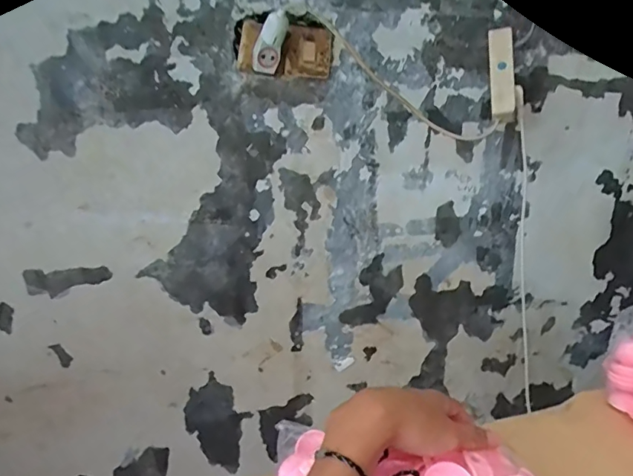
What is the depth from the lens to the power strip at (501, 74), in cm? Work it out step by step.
Opposite edges: (500, 28), (504, 122)
True span across the line of sight ≈ 16.5 cm
Span in the image = √((504 - 500)² + (122 - 28)²) = 94 px
Focal length ≈ 480 px
Distance = focal length × true span / span in the image = 480 × 16.5 / 94 = 84.3 cm
